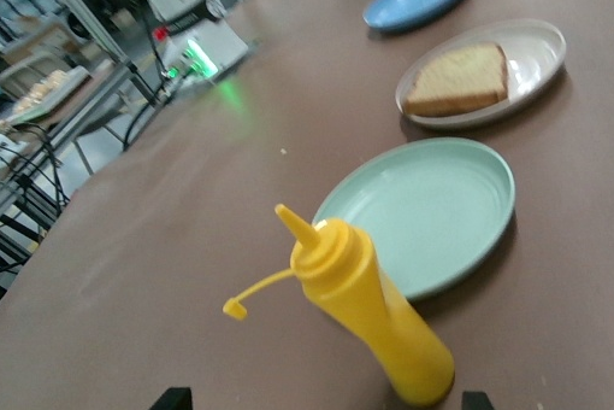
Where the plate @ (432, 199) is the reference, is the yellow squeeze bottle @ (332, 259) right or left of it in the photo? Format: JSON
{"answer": "left"}
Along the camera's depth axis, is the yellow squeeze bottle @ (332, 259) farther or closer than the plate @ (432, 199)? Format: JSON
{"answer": "closer"}
